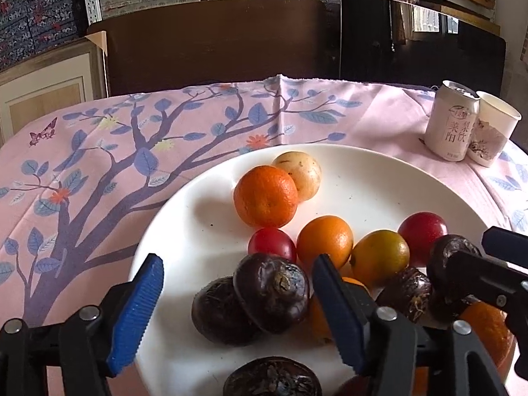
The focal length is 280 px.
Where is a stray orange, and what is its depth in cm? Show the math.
Position in the image: (264, 196)
Opposite edges: (233, 197), (298, 196)
Size in pixels = √((298 − 233)² + (197 − 196)²) = 65 px
Real size ≈ 4.4 cm
Distance from the camera = focal length × real size / size in pixels = 280 × 4.4 / 65 = 19.0 cm
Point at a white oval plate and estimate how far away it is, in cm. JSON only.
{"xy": [199, 237], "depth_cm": 19.5}
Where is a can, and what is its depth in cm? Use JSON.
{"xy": [455, 111], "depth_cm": 23.7}
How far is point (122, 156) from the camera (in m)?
0.298
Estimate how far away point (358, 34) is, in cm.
80.2
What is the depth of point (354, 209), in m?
0.217
